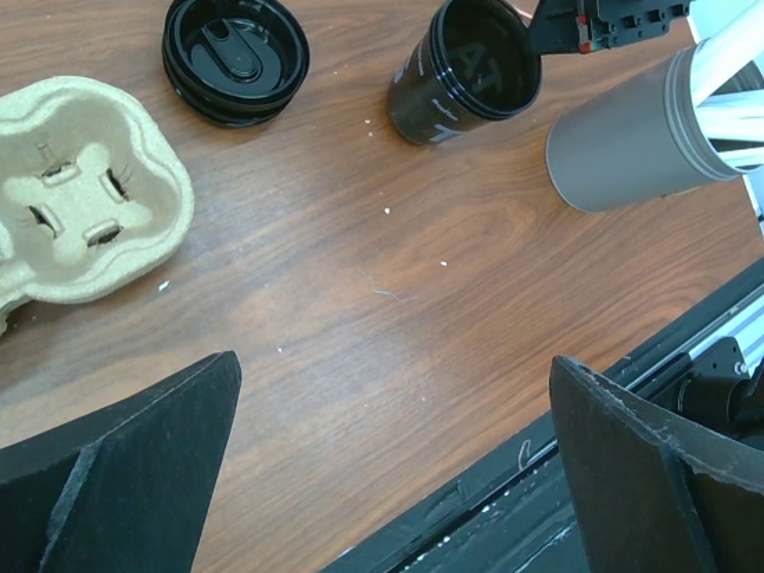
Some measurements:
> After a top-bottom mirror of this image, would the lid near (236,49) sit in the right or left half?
left
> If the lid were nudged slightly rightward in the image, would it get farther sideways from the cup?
no
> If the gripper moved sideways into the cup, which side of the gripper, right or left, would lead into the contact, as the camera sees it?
right
